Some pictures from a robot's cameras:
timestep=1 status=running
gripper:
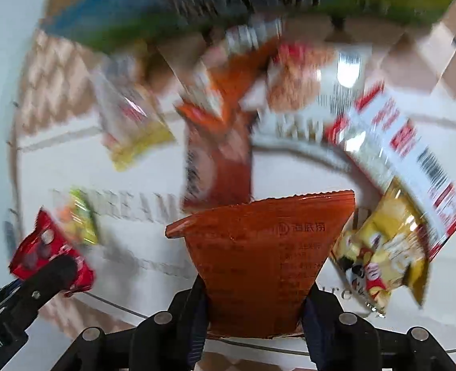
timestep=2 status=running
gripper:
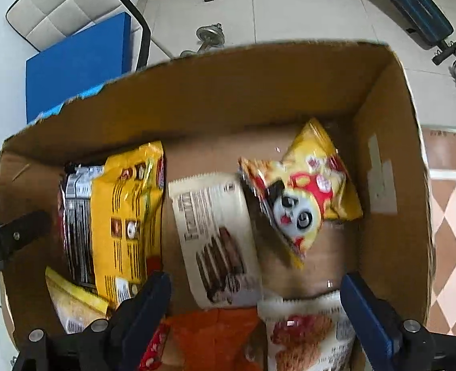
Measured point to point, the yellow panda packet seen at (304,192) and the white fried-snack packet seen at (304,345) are 115 mm apart.
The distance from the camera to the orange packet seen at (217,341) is 169 mm.
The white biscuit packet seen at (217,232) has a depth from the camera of 185 mm.
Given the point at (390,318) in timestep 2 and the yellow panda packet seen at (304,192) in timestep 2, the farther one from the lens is the yellow panda packet seen at (304,192) in timestep 2.
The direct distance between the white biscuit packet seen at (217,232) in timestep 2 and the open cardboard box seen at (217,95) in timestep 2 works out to 98 mm.
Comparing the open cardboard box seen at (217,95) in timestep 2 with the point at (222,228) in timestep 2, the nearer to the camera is the open cardboard box seen at (217,95) in timestep 2.
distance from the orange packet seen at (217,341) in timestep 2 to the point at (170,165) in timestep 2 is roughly 159 mm
